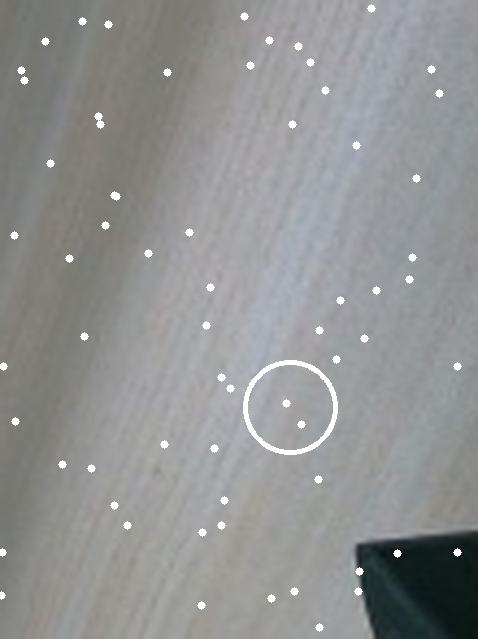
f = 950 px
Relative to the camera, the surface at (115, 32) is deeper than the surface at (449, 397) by 2.7 cm.
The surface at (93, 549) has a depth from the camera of 16.3 cm.
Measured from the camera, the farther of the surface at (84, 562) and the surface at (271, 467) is the surface at (84, 562).
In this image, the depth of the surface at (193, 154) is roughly 13.8 cm.
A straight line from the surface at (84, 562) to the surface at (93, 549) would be 0.4 cm long.
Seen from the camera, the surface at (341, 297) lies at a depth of 12.5 cm.
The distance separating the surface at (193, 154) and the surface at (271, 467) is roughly 4.6 cm.
